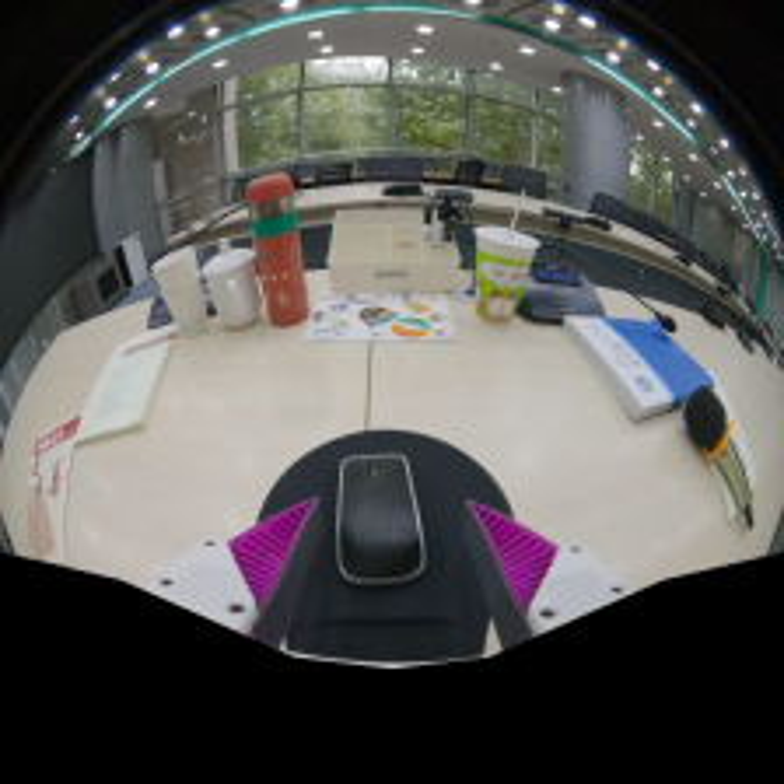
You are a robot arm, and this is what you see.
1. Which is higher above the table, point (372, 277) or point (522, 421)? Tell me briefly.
The one that's higher is point (372, 277).
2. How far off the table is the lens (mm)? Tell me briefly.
The lens's height over the table is 237 mm.
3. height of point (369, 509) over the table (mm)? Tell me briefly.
Measured up from the table, point (369, 509) is at 23 mm.
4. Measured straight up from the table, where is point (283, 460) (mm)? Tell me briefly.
Relative to the table, the height of point (283, 460) is 0 mm.
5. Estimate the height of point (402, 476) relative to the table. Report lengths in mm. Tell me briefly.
Point (402, 476) is 22 mm above the table.
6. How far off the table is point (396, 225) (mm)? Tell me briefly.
Relative to the table, the height of point (396, 225) is 96 mm.
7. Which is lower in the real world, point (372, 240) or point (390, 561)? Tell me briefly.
The one that's lower is point (390, 561).
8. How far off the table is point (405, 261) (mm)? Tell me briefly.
Measured up from the table, point (405, 261) is at 53 mm.
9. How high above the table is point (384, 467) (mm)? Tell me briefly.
Relative to the table, the height of point (384, 467) is 21 mm.
